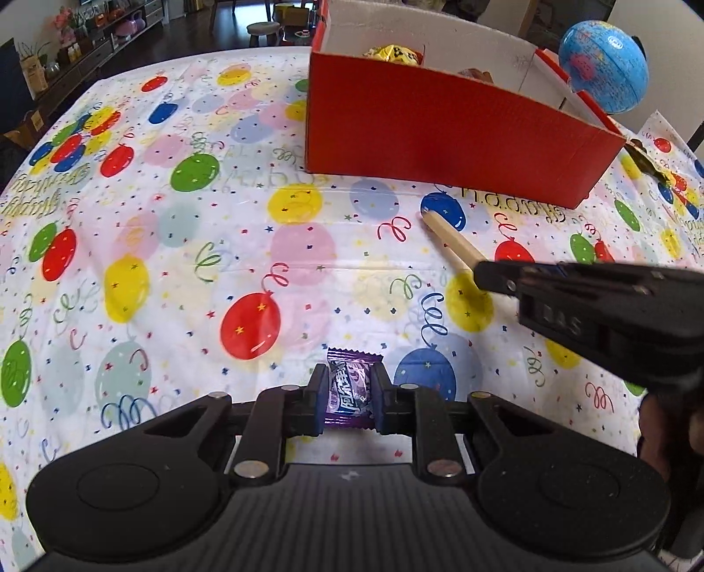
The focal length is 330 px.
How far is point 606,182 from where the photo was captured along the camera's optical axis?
32.9 cm

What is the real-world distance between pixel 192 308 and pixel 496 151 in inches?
9.70

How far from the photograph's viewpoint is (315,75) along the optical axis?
17.2 cm

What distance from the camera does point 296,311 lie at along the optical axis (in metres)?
0.195

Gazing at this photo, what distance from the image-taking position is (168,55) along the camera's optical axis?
1.946 metres

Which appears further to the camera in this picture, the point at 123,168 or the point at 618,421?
the point at 123,168

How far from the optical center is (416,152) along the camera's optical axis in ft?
0.762

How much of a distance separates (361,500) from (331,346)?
0.445ft

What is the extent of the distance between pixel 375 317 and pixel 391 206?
9.5cm

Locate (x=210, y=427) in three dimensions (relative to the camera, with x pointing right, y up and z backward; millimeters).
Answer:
(-36, -35, -76)

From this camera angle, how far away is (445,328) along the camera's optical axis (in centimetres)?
20.1

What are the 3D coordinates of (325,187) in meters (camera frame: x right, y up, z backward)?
(-0.018, 0.083, -0.247)

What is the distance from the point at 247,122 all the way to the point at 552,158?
0.929 feet

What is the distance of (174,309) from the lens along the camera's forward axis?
0.608 feet

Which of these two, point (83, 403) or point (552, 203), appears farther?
point (552, 203)

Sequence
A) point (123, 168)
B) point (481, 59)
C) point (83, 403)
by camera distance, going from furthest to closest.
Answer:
point (481, 59) > point (123, 168) > point (83, 403)

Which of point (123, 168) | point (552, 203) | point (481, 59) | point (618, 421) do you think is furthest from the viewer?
point (481, 59)

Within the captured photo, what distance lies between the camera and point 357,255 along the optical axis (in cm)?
21.9

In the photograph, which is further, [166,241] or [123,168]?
[123,168]

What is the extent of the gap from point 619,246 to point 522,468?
34.9 centimetres

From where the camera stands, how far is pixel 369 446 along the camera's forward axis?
162 millimetres

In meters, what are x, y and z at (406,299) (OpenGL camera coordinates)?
(0.037, -0.004, -0.207)

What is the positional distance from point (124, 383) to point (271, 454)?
150 mm
